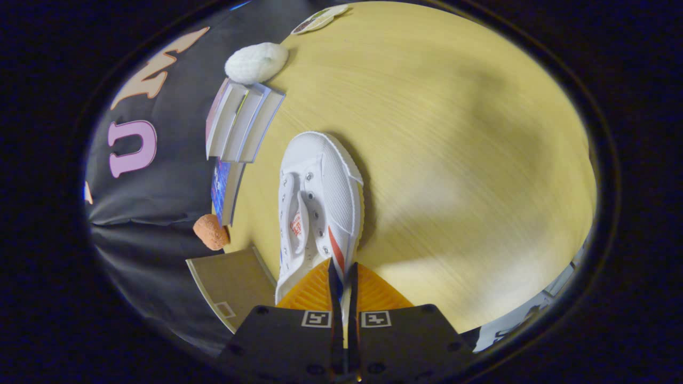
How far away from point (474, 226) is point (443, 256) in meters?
0.04

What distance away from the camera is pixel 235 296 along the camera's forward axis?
23.5cm

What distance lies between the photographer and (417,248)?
0.14 meters

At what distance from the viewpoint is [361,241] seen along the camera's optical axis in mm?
182

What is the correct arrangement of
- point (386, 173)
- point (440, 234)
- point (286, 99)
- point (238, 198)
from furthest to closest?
point (238, 198), point (286, 99), point (386, 173), point (440, 234)

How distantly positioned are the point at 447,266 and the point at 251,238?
41.4 centimetres

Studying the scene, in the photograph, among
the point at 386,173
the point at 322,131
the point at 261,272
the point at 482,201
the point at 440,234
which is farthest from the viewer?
the point at 261,272

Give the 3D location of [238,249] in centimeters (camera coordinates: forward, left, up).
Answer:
(46.6, 34.5, -18.7)

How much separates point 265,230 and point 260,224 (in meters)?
0.02

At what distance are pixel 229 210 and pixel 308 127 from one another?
38.1 centimetres

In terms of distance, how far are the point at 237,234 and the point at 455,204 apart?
0.54 m

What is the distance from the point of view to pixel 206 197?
2.352ft

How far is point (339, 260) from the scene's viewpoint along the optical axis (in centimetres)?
12.6

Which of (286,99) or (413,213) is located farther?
(286,99)

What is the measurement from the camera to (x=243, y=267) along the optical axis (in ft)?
0.98

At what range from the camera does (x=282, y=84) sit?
25.2 cm

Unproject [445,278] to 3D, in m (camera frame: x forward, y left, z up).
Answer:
(0.127, -0.093, -0.085)

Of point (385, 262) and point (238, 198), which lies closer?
point (385, 262)

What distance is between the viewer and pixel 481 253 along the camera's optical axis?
0.11 metres

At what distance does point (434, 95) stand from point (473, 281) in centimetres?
19.9

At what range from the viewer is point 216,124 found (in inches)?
8.53

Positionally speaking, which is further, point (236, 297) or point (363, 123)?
point (236, 297)

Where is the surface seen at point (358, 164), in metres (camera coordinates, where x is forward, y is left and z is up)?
(0.175, -0.013, 0.041)
